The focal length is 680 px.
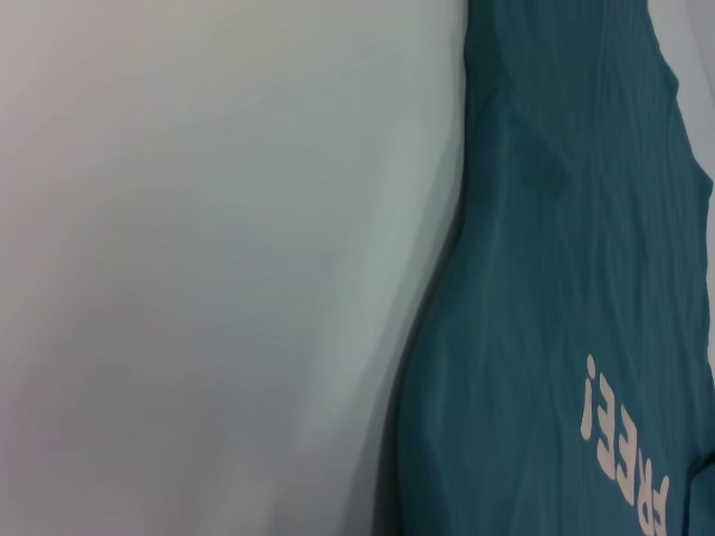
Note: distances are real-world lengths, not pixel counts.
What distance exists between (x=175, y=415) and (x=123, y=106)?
0.06 meters

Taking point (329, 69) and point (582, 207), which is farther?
point (582, 207)

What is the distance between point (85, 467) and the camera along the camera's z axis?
122 millimetres

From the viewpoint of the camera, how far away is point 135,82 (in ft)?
0.47

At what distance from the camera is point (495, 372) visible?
25.6cm

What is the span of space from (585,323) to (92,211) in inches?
11.78

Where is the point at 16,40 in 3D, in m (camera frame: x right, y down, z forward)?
(-0.059, -0.041, 0.122)

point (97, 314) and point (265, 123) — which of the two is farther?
point (265, 123)

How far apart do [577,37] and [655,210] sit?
0.19 m

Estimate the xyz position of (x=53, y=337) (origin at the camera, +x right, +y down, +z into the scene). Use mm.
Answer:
(-52, 11, 120)

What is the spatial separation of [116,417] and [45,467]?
16 mm

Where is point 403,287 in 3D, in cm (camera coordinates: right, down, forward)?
(1.8, 0.5, 22.4)

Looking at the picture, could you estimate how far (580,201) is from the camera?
39.1 cm

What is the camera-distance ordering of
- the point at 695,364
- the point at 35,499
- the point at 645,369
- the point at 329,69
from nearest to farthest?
the point at 35,499 < the point at 329,69 < the point at 645,369 < the point at 695,364

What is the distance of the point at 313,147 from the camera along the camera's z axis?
0.633 ft

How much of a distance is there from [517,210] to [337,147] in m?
0.13

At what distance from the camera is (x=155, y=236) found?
14.2 cm

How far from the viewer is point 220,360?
0.15 metres

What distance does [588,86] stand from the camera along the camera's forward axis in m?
0.45

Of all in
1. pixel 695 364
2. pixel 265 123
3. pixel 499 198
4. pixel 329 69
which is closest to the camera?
pixel 265 123

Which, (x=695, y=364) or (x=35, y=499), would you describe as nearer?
(x=35, y=499)

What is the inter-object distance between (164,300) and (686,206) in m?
0.66

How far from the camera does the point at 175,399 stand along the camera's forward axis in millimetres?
140
